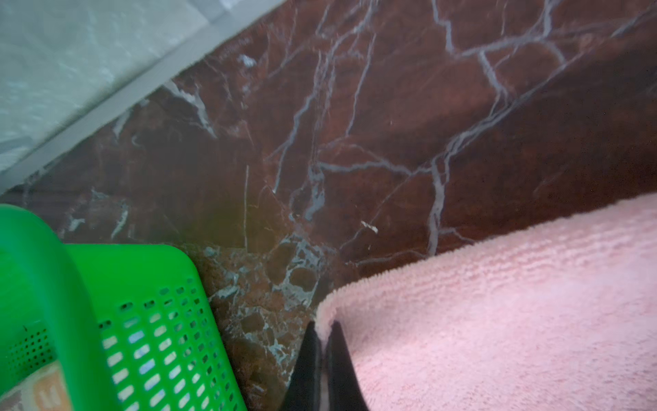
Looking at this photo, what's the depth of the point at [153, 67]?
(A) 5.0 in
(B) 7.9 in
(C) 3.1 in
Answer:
(B)
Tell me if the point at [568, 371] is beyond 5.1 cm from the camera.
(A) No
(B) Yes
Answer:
(B)
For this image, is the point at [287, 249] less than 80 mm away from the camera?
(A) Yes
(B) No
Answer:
(B)
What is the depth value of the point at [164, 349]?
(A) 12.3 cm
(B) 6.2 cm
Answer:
(A)
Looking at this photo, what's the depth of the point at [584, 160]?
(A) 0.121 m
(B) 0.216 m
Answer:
(A)
